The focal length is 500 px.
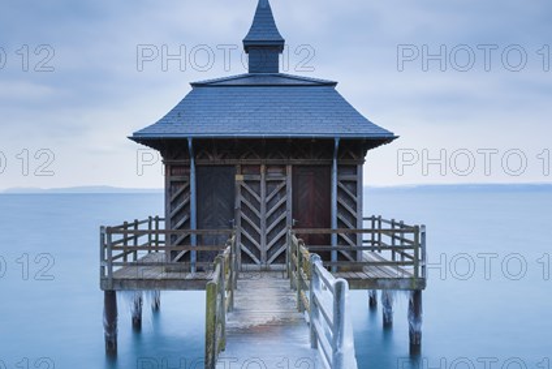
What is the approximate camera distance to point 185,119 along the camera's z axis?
15.4 metres

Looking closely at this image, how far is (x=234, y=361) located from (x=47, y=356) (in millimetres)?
13513

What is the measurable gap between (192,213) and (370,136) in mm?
5773

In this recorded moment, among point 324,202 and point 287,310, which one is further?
point 324,202

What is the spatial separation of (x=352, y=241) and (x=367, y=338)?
5.95 m

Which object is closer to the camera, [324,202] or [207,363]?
[207,363]

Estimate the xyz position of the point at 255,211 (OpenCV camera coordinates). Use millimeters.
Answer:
(-623, 842, 15253)

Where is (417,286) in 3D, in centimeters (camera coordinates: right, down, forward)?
(398, 286, 1400)

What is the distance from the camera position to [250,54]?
19.5m

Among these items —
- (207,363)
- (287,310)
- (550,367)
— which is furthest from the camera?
(550,367)

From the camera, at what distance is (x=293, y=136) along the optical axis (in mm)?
14443

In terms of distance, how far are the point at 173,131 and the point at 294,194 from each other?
13.7ft

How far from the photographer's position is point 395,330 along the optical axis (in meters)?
20.5

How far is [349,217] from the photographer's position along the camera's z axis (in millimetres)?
15584

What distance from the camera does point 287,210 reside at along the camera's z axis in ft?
50.3

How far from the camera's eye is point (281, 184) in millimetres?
15350

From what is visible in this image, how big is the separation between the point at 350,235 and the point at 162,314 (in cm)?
1123

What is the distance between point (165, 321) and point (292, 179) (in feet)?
33.6

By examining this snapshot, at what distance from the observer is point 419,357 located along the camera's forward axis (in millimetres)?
15779

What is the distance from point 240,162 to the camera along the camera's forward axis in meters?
15.2

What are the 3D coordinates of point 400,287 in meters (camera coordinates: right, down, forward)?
(3.49, 2.89, 13.94)

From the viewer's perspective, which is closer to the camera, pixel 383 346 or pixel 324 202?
pixel 324 202

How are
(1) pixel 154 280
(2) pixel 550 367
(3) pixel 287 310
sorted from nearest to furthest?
(3) pixel 287 310
(1) pixel 154 280
(2) pixel 550 367
